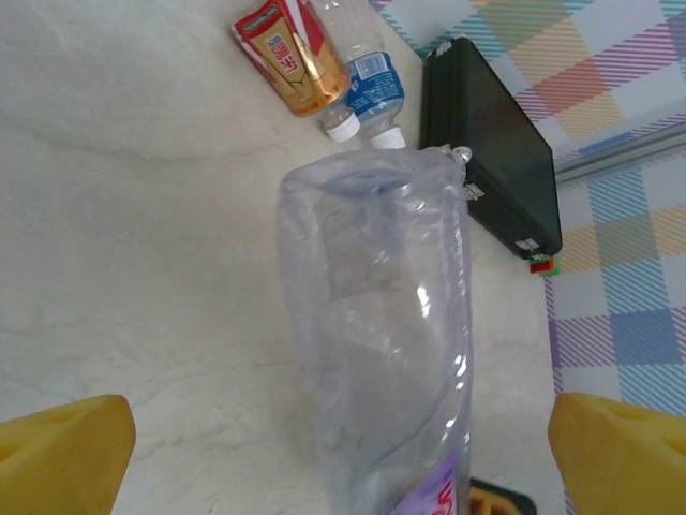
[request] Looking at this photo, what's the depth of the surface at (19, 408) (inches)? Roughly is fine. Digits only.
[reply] 8
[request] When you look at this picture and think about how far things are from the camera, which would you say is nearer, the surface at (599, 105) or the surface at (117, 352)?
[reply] surface at (117, 352)
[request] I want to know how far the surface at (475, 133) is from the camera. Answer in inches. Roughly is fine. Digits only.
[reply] 19
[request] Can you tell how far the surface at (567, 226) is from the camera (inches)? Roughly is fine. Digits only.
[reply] 33
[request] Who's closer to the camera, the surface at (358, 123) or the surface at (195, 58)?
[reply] surface at (195, 58)
